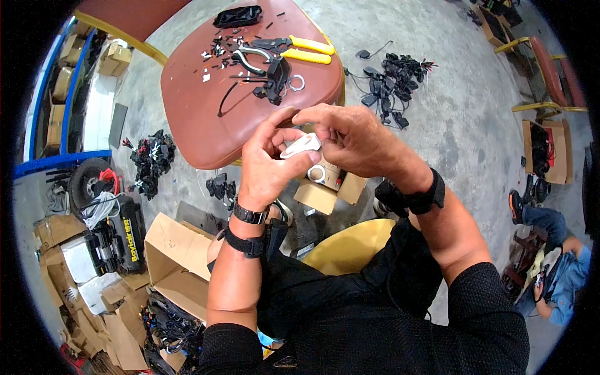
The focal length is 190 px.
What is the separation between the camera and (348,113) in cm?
19.8

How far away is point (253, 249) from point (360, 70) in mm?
782

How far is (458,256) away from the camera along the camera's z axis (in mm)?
213

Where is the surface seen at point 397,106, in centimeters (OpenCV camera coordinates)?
(38.6, -35.0, 67.7)

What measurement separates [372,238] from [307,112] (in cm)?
41.8

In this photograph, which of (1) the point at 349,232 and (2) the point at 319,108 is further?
(1) the point at 349,232

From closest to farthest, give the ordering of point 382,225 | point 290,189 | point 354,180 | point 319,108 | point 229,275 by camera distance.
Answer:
point 319,108 < point 229,275 < point 382,225 < point 354,180 < point 290,189

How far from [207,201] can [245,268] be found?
72.4 cm

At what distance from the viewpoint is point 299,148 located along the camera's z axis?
0.284 meters

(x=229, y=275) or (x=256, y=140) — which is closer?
(x=256, y=140)

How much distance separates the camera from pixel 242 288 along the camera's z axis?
268 mm

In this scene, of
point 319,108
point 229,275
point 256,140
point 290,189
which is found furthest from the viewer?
point 290,189

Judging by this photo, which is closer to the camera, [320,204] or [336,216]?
[320,204]

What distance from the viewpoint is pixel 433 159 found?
70.6 cm

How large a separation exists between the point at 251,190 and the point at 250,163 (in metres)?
0.034

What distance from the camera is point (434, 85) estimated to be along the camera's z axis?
0.640 m

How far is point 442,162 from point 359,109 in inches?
29.42

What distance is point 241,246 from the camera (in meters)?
0.267

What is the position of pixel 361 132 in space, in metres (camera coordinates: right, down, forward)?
(0.062, -0.064, 0.197)

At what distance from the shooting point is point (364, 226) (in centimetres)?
54.8

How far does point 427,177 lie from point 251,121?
0.295 metres

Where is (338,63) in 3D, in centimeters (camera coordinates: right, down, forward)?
(6.0, -22.8, 28.6)

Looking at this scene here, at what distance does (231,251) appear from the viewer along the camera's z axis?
0.266 m
